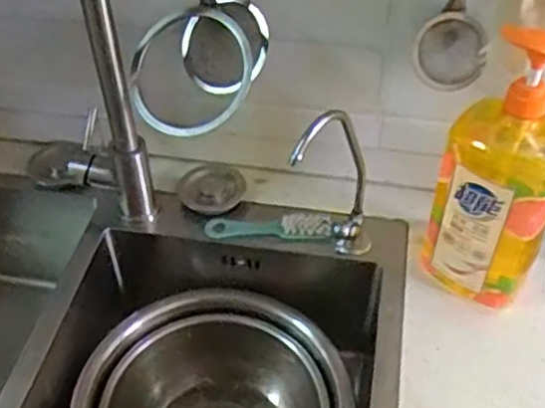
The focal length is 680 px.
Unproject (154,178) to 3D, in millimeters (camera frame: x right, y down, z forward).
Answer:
(-146, -32, 841)

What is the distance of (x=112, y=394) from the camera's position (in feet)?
2.55

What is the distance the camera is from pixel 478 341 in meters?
0.70

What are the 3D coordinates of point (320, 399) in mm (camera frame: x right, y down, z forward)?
(53, 217, 758)

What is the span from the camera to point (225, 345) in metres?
0.85

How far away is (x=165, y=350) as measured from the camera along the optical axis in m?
0.82

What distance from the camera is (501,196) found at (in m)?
0.62

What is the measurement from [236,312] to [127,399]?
0.531 feet

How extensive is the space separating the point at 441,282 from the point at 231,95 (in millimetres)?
302

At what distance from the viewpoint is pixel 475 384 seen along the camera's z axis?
664 millimetres

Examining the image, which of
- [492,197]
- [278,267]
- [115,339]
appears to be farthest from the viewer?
[278,267]

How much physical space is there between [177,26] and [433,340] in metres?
0.42

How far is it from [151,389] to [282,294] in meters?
0.22

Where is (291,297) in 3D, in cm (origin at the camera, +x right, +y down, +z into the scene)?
(2.6, 12.7, 92.7)

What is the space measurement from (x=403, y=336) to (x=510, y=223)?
0.530 feet

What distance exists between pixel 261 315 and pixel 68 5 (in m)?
0.42

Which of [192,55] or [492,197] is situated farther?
[192,55]

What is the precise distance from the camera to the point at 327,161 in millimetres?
856

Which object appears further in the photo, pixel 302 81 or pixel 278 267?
pixel 278 267

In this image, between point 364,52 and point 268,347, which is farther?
point 268,347

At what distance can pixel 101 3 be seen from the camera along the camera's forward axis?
641mm

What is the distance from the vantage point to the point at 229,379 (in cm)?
85.8

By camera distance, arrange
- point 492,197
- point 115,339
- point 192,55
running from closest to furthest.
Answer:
point 492,197
point 192,55
point 115,339
